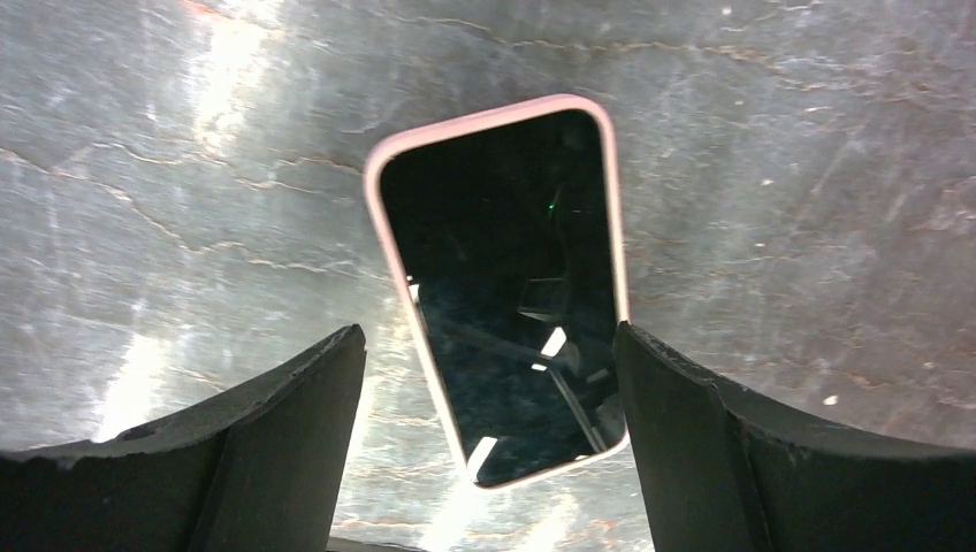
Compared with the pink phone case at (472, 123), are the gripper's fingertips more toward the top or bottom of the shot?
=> bottom
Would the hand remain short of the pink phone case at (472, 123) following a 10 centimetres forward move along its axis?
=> no
